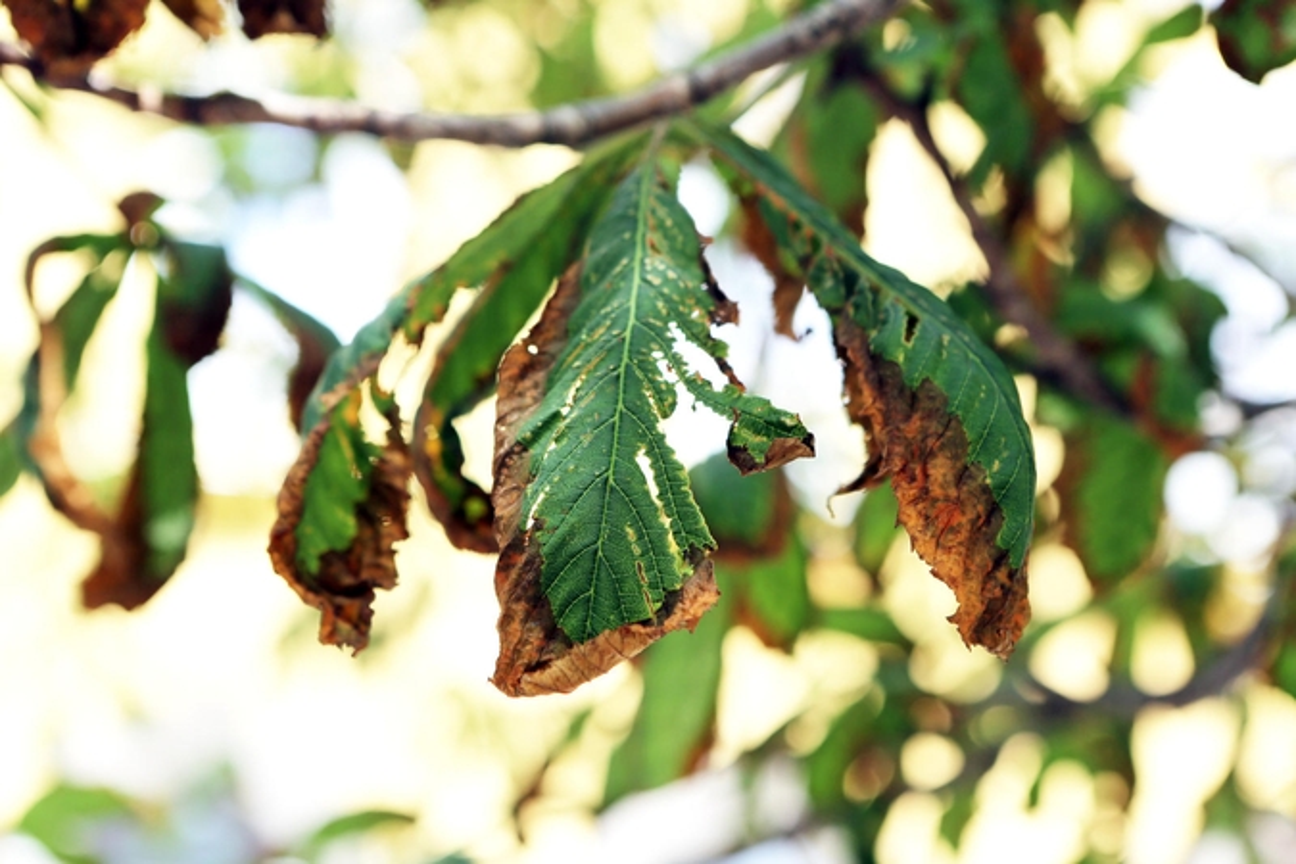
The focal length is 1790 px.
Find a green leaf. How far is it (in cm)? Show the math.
Location: (916, 404)
Edge pixels: (724, 131), (1028, 611)
Span in the image = √((1028 − 724)² + (611 − 131)²) = 568 px
Real span ≈ 14.1 cm
Distance from the camera = focal length × real span / span in the image = 1790 × 14.1 / 568 = 44.4 cm
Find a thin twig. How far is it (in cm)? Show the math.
Location: (1003, 271)
Edge pixels: (864, 72), (1110, 409)
Span in the image = √((1110 − 864)² + (409 − 72)²) = 417 px
Real span ≈ 17.6 cm
Distance from the camera = focal length × real span / span in the image = 1790 × 17.6 / 417 = 75.5 cm
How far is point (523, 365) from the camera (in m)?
0.458
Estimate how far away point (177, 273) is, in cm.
61.0
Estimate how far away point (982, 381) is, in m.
0.445
